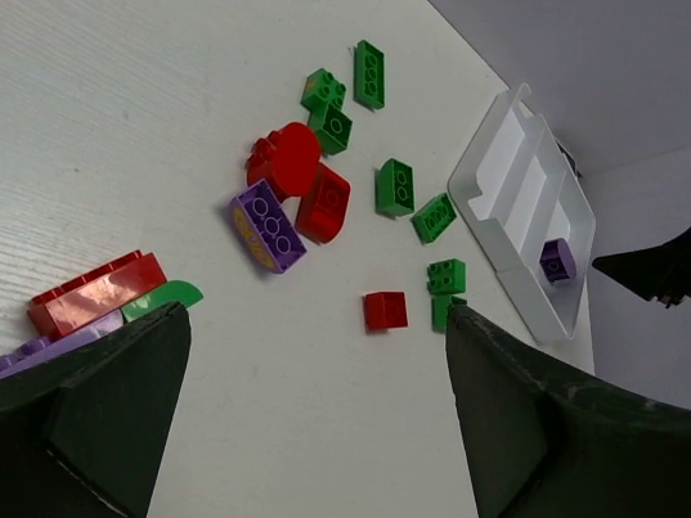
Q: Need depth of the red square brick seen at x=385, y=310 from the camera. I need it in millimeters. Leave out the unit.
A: 435
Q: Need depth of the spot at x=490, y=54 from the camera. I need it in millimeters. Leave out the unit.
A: 716
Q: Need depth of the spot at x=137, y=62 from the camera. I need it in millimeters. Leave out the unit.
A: 330
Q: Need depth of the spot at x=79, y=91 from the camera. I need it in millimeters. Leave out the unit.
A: 299
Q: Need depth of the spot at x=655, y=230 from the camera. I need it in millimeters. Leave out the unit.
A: 869
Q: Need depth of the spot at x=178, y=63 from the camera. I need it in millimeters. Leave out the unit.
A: 353
